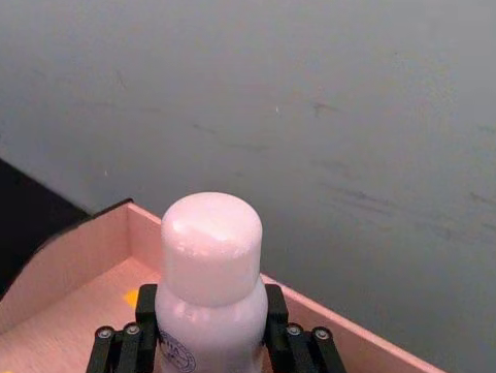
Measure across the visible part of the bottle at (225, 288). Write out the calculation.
Real size ~ 3.7 cm
Opposite edges: (157, 290), (263, 287)
Size in the image = sqrt((263 - 157)**2 + (290 - 287)**2) = 106 px
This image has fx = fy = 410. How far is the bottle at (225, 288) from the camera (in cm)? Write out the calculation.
Depth = focal length * real size / size in the image = 410 * 3.7 / 106 = 14.3 cm
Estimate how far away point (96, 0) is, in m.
0.411
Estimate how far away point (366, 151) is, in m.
0.278
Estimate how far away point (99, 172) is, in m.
0.530
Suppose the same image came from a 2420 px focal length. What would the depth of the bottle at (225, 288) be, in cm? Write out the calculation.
Depth = focal length * real size / size in the image = 2420 * 3.7 / 106 = 84.5 cm
